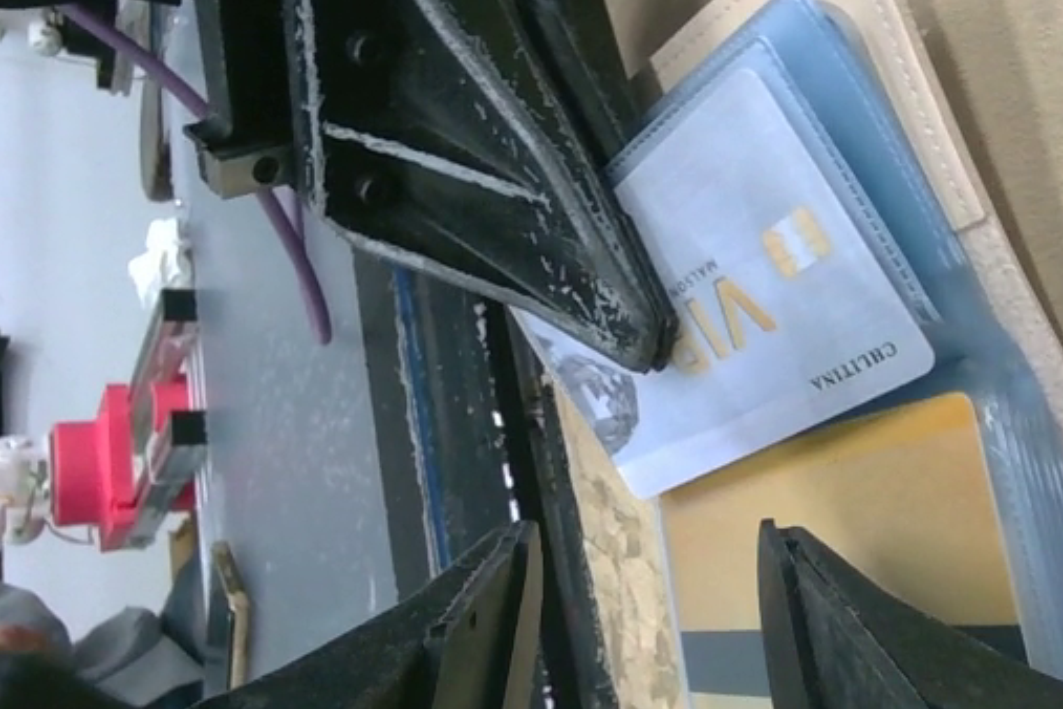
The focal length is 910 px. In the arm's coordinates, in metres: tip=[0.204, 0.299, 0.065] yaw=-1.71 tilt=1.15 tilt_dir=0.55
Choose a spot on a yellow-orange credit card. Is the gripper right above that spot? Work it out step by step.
Yellow-orange credit card: at (848, 510)
Where the gripper would land: (877, 532)
Offset right in the image: about 0.006 m (measured in the arm's xy plane; from this camera angle, the point appears left of the landing spot)
Offset up in the image: about 0.007 m
Image right, in the arm's axes = (cos(yaw), sin(yaw)) = (cos(-1.71), sin(-1.71)) = (-0.139, -0.990)
Image up, in the arm's axes = (-sin(yaw), cos(yaw)) = (0.990, -0.139)
Move = offset right * image right + offset up * image up = 0.006 * (-0.139, -0.990) + 0.007 * (0.990, -0.139) = (0.006, -0.007) m
Target = tip + move = (0.204, 0.299) + (0.006, -0.007) = (0.210, 0.292) m
Length of the move = sqrt(0.006^2 + (-0.007)^2) = 0.009 m
Lined up (within 0.02 m)? 0.009 < 0.02, so yes
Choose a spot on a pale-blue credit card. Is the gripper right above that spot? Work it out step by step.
Pale-blue credit card: at (764, 280)
Where the gripper would land: (877, 532)
Offset right in the image: about 0.011 m (measured in the arm's xy plane; from this camera angle, the point appears left of the landing spot)
Offset up in the image: about 0.046 m
Image right, in the arm's axes = (cos(yaw), sin(yaw)) = (cos(-1.71), sin(-1.71)) = (-0.139, -0.990)
Image up, in the arm's axes = (-sin(yaw), cos(yaw)) = (0.990, -0.139)
Move = offset right * image right + offset up * image up = 0.011 * (-0.139, -0.990) + 0.046 * (0.990, -0.139) = (0.044, -0.017) m
Target = tip + move = (0.204, 0.299) + (0.044, -0.017) = (0.248, 0.282) m
Length of the move = sqrt(0.044^2 + (-0.017)^2) = 0.047 m
Lined up (within 0.02 m)? 0.047 >= 0.02, so no
